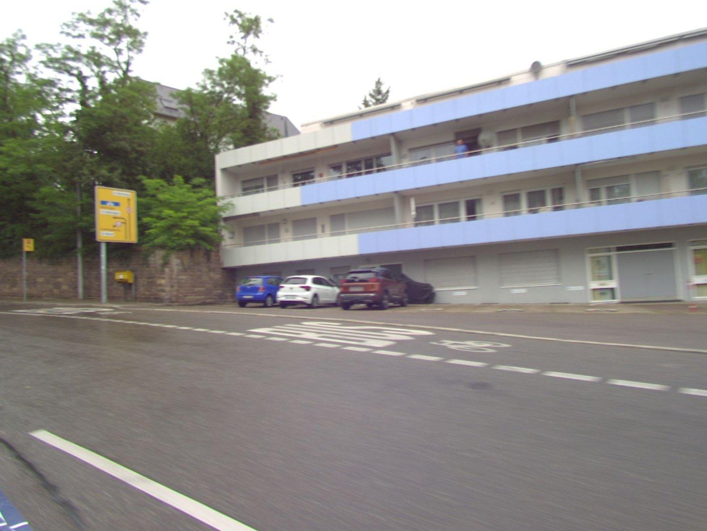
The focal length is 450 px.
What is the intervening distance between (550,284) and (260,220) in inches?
616

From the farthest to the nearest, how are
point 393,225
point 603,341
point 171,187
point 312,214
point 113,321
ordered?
point 171,187 → point 312,214 → point 393,225 → point 113,321 → point 603,341

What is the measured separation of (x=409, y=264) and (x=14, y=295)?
23.6 metres

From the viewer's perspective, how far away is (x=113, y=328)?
445 inches

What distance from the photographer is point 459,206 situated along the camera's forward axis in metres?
21.6

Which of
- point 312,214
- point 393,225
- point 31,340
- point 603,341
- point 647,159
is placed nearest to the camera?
point 603,341

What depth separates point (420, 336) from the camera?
30.1 ft

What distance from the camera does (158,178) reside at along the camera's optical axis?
25.1 metres

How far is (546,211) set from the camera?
1854 cm

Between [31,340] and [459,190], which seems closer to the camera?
[31,340]

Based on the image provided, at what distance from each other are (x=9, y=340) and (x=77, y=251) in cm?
1513

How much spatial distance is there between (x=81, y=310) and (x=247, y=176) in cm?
1177

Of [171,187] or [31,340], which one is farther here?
[171,187]

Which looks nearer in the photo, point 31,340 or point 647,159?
point 31,340

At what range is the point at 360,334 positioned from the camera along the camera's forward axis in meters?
9.58

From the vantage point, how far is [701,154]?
17.9m

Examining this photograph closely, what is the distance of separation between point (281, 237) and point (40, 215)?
12.6m

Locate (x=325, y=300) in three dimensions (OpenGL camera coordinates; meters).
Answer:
(-1.26, -1.53, -20.06)

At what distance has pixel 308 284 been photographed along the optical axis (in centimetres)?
1899

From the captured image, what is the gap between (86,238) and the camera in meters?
24.0

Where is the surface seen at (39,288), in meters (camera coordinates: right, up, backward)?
(-18.23, -1.26, -25.19)

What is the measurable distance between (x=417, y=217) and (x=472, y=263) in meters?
3.49

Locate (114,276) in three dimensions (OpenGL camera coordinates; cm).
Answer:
(-1256, -58, -2290)
